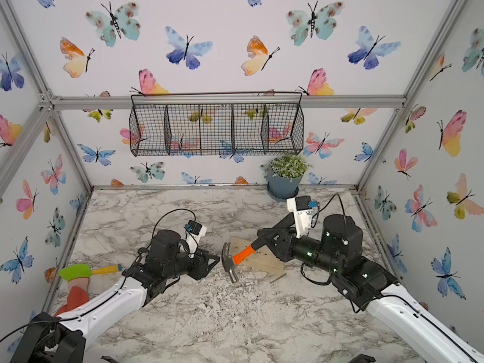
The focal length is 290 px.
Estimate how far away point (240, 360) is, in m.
0.808
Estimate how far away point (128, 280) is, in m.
0.598
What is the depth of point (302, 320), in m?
0.877
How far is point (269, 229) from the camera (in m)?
0.676
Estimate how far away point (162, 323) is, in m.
0.873
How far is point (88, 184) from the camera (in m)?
1.228
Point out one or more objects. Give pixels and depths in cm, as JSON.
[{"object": "blue pot green plant", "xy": [283, 173], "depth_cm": 109.8}, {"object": "green spatula yellow handle", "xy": [71, 272], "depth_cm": 99.1}]
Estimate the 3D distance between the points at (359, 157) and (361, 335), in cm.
68.6
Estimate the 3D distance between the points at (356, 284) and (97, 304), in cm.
46.6
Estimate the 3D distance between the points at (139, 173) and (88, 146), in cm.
22.1
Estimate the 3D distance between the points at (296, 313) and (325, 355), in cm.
13.7
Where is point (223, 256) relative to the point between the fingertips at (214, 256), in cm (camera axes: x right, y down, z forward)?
2.5, -0.8, -5.3
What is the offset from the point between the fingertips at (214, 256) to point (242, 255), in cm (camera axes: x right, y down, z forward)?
7.2, -1.5, -9.4
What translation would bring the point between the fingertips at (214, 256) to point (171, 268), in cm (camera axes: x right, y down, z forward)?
-10.5, 1.2, -13.3
